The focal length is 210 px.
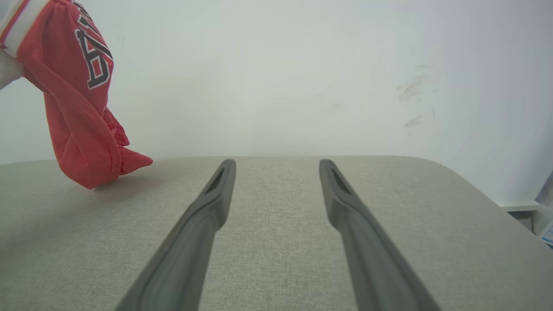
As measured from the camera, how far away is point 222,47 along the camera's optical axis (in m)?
0.500

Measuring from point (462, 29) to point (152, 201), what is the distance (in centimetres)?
73.0

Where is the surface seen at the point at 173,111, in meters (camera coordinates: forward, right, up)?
(0.570, -0.278, 0.115)

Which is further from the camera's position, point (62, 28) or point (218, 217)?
point (62, 28)

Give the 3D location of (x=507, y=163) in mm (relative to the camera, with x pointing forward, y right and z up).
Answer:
(596, 698, -31)

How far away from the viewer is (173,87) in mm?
544

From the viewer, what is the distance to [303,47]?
0.494 meters

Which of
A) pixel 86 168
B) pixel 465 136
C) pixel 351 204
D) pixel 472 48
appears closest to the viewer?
pixel 351 204

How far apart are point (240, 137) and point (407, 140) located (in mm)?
466

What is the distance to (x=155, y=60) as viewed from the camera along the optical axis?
0.518 meters

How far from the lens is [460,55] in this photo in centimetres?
48.4

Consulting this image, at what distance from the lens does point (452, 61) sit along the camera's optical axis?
49.1cm

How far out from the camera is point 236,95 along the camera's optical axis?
1.789 feet

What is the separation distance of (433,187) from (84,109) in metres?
0.511

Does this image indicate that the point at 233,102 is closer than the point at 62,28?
No

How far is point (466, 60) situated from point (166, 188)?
71.8 centimetres

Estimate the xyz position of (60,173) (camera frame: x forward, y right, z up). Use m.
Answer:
(0.401, -0.432, -0.042)

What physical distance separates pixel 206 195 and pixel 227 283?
15.9 centimetres

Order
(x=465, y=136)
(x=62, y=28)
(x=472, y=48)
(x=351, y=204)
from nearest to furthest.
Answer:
(x=351, y=204) < (x=62, y=28) < (x=472, y=48) < (x=465, y=136)

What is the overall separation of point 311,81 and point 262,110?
14.7 cm

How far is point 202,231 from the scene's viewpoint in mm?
70

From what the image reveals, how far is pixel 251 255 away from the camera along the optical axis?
224 mm

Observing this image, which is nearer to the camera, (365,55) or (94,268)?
(94,268)
